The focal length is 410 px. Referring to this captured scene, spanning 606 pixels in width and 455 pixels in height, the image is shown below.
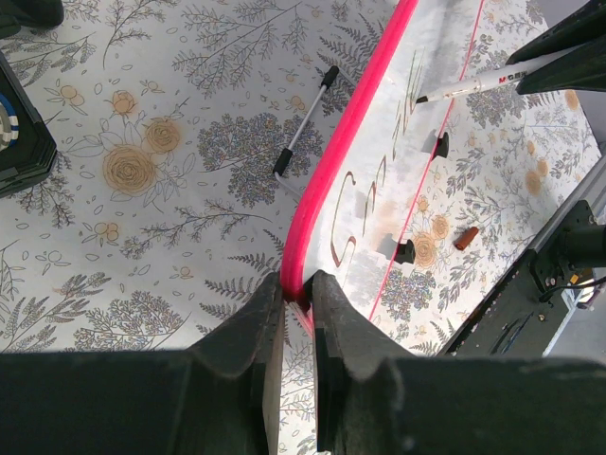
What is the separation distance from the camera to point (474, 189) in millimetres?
538

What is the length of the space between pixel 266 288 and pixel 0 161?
0.218 metres

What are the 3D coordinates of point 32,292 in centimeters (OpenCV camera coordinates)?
(-19.0, 4.6, 28.5)

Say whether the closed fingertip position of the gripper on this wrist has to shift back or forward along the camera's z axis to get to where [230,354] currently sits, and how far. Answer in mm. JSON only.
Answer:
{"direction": "back", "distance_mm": 76}

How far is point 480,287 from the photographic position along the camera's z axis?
52.0 cm

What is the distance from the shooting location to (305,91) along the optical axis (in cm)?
42.2

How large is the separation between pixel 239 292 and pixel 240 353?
0.954 ft

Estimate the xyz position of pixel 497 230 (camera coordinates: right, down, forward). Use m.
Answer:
(0.266, 0.005, 0.552)

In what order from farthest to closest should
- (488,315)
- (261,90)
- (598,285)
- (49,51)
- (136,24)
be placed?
(598,285) → (488,315) → (261,90) → (136,24) → (49,51)

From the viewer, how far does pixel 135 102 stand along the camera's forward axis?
0.337 metres

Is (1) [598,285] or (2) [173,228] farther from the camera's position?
(1) [598,285]

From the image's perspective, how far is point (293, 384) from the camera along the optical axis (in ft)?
1.227

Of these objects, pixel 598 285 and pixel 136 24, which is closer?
pixel 136 24

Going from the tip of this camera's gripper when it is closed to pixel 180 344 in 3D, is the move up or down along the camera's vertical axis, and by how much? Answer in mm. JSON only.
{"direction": "down", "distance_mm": 75}

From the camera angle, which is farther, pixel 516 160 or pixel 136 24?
pixel 516 160

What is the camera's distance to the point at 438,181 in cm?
50.5

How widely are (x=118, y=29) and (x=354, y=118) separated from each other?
29.7cm

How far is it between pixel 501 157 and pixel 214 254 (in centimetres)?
44.2

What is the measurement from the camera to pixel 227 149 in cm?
37.2

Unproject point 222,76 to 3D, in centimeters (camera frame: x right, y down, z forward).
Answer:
(-7.4, -14.0, 37.8)

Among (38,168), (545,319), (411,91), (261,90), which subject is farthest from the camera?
(545,319)

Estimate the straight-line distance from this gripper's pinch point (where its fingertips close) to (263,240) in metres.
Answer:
0.232

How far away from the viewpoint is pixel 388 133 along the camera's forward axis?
0.188 meters

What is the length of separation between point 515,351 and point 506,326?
0.130 ft

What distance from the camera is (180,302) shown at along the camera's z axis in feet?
1.096

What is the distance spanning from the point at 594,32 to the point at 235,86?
0.279 metres

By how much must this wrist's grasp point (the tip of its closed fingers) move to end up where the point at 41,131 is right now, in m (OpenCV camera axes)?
(-0.164, -0.081, 0.107)
